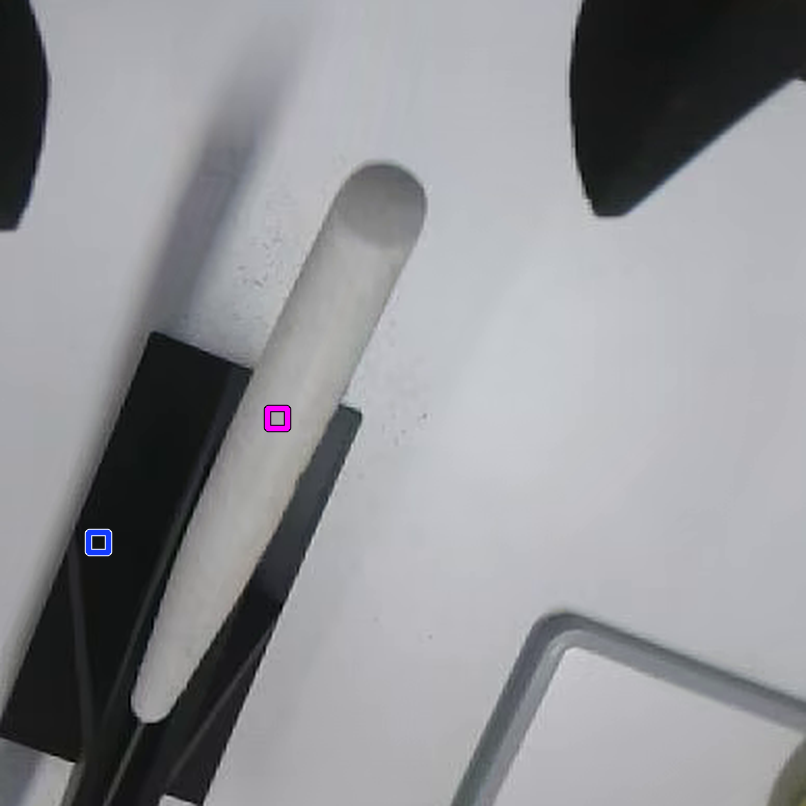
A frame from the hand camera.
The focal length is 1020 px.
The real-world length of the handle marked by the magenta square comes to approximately 13.1cm.
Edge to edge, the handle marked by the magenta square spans 1.8cm.
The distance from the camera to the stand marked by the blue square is 34.9cm.
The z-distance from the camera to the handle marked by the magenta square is 20.4cm.
